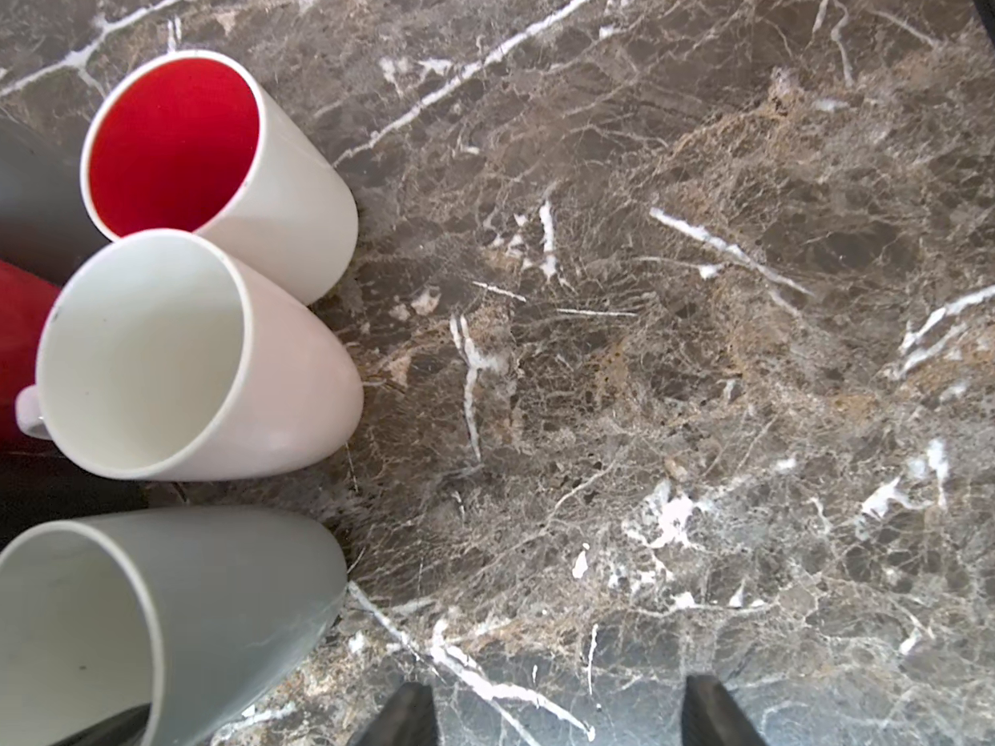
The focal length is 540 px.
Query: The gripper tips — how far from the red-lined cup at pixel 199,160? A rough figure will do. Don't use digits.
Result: Twenty-nine centimetres
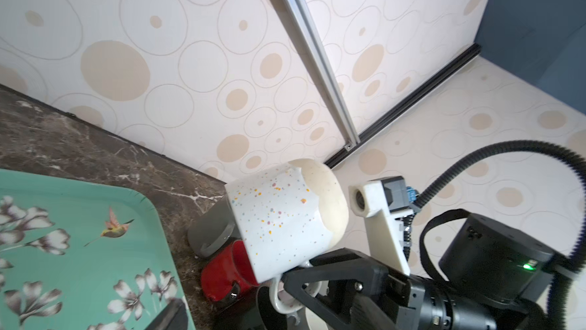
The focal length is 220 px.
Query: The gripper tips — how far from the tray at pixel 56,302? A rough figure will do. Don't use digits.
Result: Twenty-six centimetres
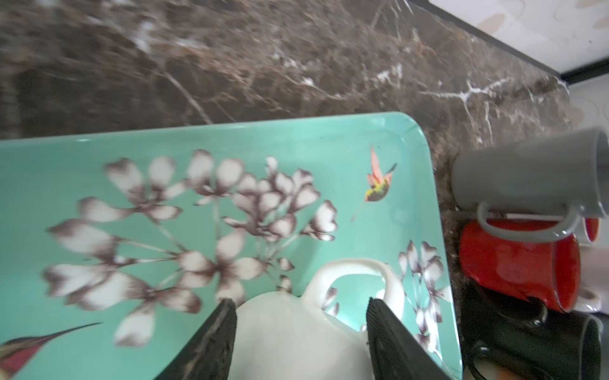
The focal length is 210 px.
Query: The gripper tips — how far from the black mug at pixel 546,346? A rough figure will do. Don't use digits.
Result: Twenty-eight centimetres
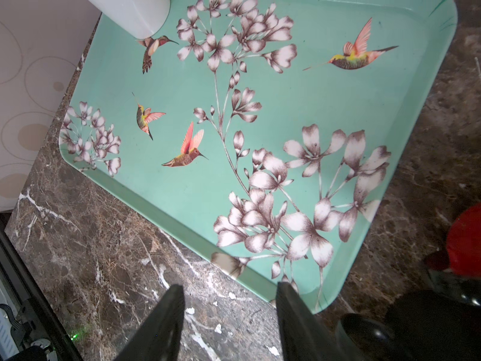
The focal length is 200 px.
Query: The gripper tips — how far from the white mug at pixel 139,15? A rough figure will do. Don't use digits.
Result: Thirty-three centimetres
